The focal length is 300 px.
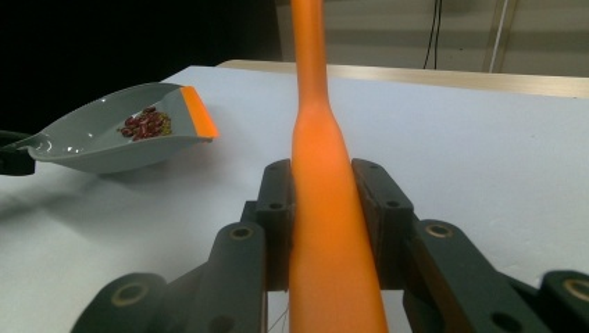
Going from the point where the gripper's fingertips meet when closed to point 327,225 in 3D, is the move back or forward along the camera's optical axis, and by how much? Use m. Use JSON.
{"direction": "back", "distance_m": 0.029}

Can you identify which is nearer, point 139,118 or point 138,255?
point 138,255

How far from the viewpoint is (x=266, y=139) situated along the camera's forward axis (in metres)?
0.32

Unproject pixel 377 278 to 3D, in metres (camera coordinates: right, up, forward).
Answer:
(0.021, -0.028, 0.075)

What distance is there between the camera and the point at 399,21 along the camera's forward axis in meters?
1.29

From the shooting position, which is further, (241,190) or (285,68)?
(285,68)

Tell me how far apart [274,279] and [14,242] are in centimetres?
29.5

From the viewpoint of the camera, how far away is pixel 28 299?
0.674 feet

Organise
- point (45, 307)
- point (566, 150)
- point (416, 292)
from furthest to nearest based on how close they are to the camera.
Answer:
point (566, 150) > point (45, 307) > point (416, 292)

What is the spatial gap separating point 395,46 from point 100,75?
116.9 centimetres

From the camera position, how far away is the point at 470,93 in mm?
328

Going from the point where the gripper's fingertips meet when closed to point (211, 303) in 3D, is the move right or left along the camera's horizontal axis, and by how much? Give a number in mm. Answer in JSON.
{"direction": "left", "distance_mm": 23}

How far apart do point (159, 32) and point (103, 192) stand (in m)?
0.88

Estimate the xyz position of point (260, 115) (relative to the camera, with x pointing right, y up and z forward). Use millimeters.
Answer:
(-41, 63, 373)

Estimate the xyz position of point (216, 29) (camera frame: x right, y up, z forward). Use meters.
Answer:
(-0.296, 0.526, 1.150)

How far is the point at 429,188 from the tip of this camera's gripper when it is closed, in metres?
0.15

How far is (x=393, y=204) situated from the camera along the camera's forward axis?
79 millimetres

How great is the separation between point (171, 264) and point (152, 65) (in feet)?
3.16

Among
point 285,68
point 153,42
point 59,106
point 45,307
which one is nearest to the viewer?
point 45,307

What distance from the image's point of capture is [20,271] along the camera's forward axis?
8.96 inches

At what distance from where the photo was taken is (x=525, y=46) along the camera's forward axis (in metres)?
1.14

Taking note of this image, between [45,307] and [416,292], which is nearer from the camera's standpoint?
[416,292]

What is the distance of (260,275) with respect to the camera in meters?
0.06

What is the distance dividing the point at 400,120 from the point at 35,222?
362 millimetres

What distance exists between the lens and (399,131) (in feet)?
0.96

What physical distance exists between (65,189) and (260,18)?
1193 millimetres

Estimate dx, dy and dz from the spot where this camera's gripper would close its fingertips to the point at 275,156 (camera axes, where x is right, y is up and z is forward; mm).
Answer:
(-26, 19, 182)
